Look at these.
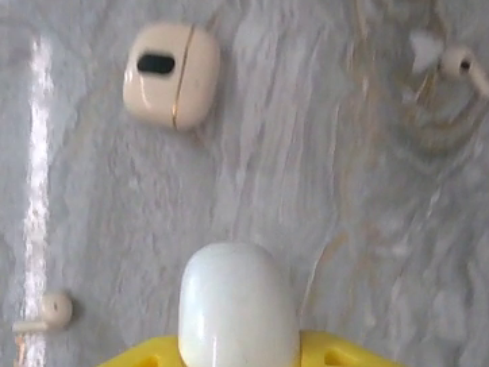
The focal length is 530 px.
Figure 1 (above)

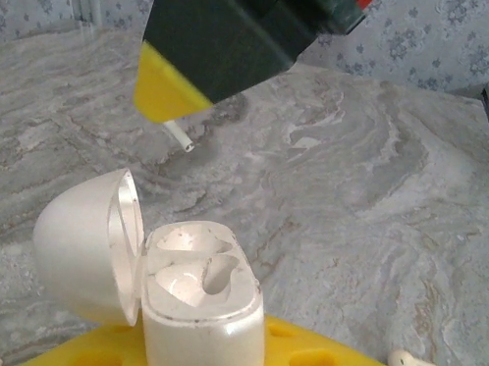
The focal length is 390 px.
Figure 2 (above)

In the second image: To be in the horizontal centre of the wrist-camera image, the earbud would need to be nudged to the left.
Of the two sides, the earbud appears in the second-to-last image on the right.
